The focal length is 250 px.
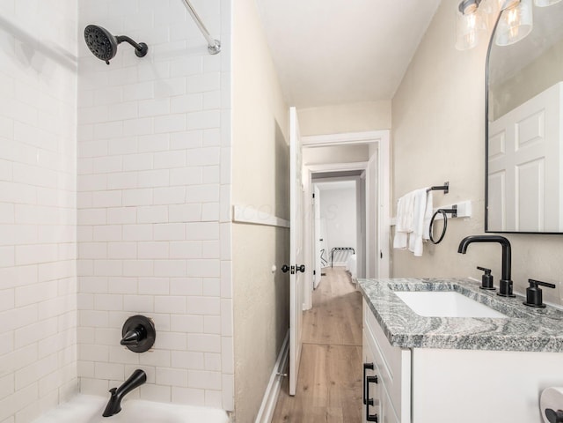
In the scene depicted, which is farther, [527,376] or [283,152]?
[283,152]

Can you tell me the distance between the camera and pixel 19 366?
3.01ft

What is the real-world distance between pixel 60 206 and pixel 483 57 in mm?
1912

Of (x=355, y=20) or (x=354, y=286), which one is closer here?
(x=355, y=20)

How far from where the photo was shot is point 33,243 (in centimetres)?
96

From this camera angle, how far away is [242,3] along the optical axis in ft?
3.84

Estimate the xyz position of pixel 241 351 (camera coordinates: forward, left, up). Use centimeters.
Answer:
(110, 18, -62)

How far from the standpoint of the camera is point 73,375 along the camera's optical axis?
1104 millimetres

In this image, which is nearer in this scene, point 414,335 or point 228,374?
point 414,335

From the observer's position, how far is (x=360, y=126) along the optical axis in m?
2.51

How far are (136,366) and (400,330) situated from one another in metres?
1.10

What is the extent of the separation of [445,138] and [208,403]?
1.71 m

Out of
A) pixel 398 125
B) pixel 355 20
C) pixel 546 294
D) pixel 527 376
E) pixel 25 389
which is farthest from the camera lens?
pixel 398 125

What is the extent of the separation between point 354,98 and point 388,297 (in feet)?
7.05

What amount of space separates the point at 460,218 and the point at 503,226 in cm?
29

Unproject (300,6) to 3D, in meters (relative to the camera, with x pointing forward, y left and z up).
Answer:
(1.43, -0.11, 1.18)

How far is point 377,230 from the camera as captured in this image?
264 centimetres

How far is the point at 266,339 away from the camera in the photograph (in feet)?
5.28

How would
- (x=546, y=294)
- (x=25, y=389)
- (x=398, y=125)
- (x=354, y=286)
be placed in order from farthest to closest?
1. (x=354, y=286)
2. (x=398, y=125)
3. (x=25, y=389)
4. (x=546, y=294)

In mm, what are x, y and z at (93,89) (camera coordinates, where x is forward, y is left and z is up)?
(1133, 853, 554)

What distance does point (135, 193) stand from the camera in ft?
3.57

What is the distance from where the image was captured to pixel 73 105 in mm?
1129

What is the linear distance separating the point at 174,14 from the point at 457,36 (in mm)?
1219
